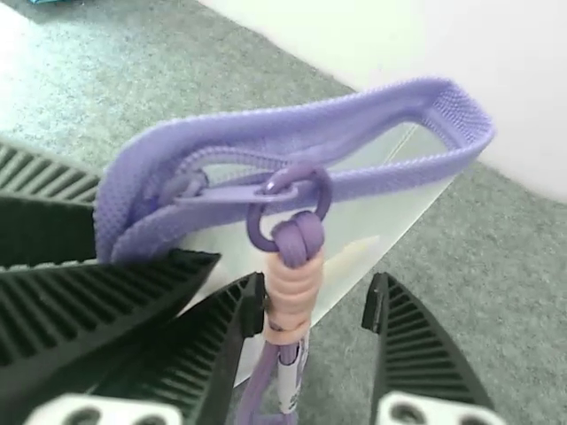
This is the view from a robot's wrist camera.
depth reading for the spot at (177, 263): 11 cm
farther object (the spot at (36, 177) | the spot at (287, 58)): the spot at (287, 58)
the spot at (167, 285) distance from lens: 10 cm
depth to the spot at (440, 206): 40 cm
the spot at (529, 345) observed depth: 33 cm
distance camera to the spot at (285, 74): 47 cm
